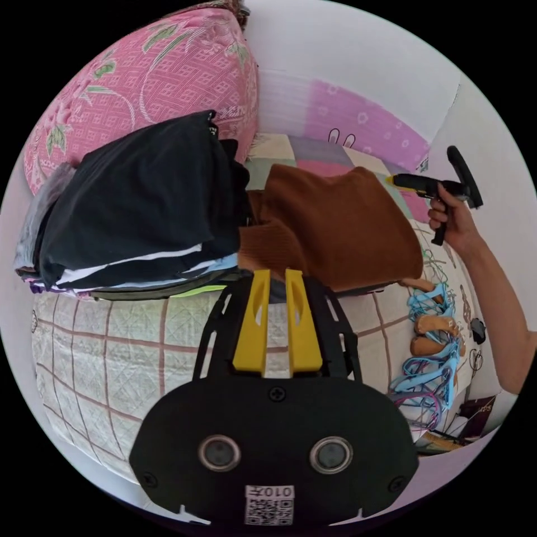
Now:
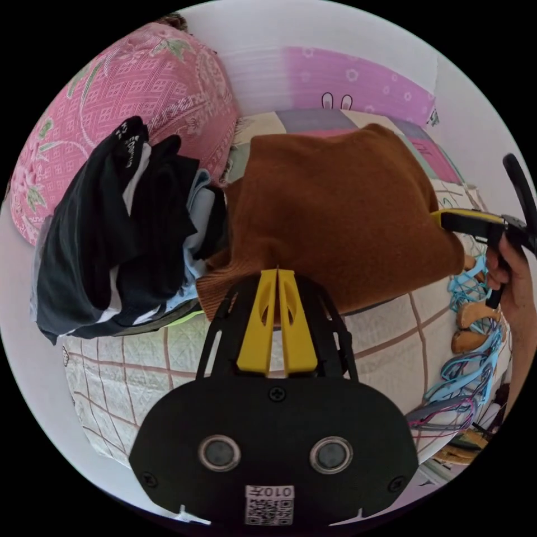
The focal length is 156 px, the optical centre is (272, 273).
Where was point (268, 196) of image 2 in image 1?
[295, 208]
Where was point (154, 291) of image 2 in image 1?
[232, 244]
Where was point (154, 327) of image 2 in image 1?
[164, 294]
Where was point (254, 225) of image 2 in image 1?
[284, 225]
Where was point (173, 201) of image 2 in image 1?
[244, 192]
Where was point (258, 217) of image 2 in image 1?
[288, 220]
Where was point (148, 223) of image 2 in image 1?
[237, 199]
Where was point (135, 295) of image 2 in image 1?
[220, 242]
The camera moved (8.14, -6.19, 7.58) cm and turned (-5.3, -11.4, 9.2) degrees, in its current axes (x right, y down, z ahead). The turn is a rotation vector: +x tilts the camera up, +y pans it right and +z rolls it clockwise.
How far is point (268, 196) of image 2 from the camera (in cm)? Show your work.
In image 1: (295, 208)
Lens distortion: too large to triangulate
Depth by eye ≈ 18.7 cm
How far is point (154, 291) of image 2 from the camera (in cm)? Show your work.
In image 1: (232, 244)
Lens distortion: too large to triangulate
Depth by eye ≈ 11.0 cm
